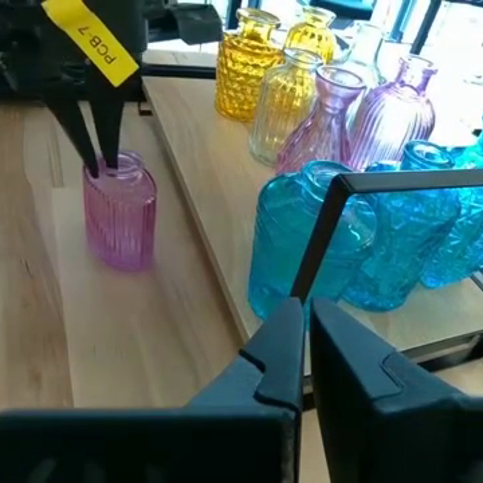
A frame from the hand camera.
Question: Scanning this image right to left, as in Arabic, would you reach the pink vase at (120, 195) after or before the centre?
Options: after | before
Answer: after

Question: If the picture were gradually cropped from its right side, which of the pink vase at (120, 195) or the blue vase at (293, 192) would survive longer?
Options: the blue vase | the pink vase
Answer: the pink vase

